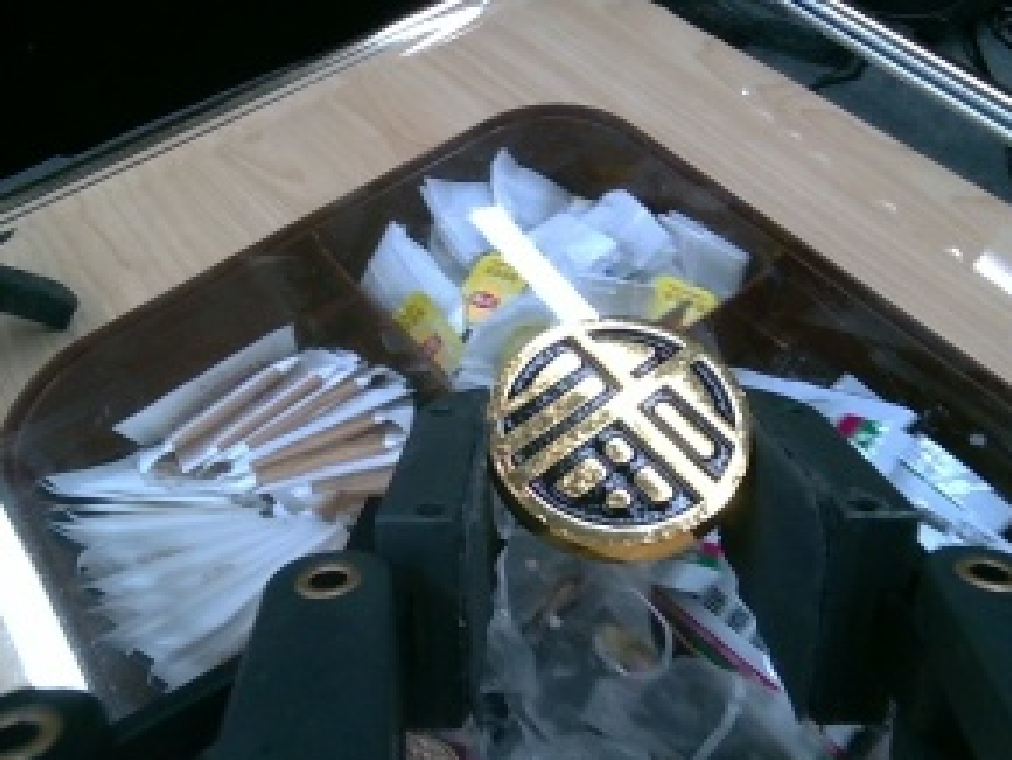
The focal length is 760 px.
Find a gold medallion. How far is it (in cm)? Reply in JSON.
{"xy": [621, 432], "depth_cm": 8.8}
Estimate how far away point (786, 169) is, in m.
0.38
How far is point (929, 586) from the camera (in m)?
0.07
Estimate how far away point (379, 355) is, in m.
0.28
